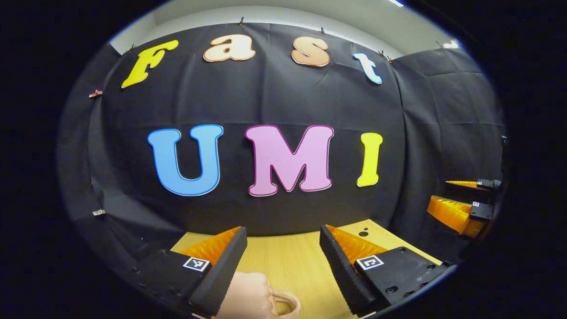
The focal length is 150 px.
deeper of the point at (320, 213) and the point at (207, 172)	point at (320, 213)
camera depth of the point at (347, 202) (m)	0.683
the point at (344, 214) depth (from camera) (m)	0.691
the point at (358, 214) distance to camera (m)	0.703
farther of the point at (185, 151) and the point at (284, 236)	point at (284, 236)
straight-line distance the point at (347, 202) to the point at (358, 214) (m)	0.128
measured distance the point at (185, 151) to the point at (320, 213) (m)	0.659
